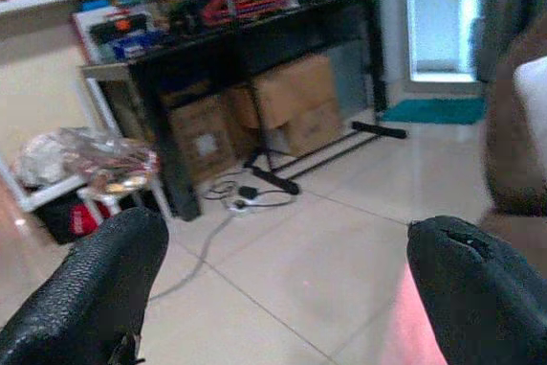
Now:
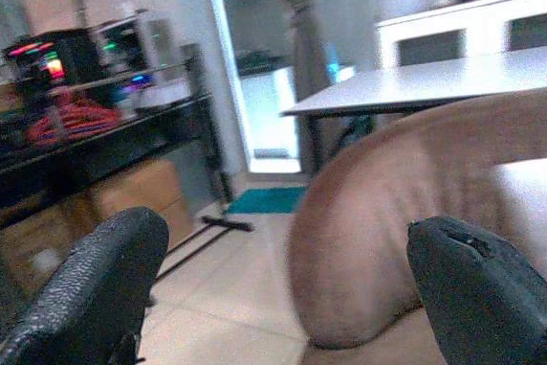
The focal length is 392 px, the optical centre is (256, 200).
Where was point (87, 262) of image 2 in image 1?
on the gripper
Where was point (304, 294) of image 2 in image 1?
[507, 143]
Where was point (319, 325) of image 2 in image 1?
[519, 182]
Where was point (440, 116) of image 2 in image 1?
out of view
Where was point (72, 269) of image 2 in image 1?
on the gripper
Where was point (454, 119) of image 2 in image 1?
out of view
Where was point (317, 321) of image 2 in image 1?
[518, 176]
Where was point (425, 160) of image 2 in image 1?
out of view
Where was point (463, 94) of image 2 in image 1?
out of view
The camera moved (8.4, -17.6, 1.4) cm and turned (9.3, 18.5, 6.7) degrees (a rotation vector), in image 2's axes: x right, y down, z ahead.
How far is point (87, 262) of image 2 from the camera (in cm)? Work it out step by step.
Match in image 1: it moves with the camera, so can't triangulate
Estimated depth ~ 6.9 cm
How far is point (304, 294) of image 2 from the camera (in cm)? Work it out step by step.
Match in image 1: (507, 143)
Lens distortion: small
With the camera's turn undone = (507, 143) rotated by (-9.3, -18.5, -6.7) degrees = (349, 193)
Disparity in y = 193 - 294 = -101 px
Pixels from centre = 193 - 200 = -7 px
Depth = (focal length * move down - pixels from centre * move ahead) / disparity = (392 * (-17.6) - (-7) * 1.4) / (-101) = (-6899.2 - (-9.8)) / (-101) = -6889.4 / (-101) = 68.2 cm
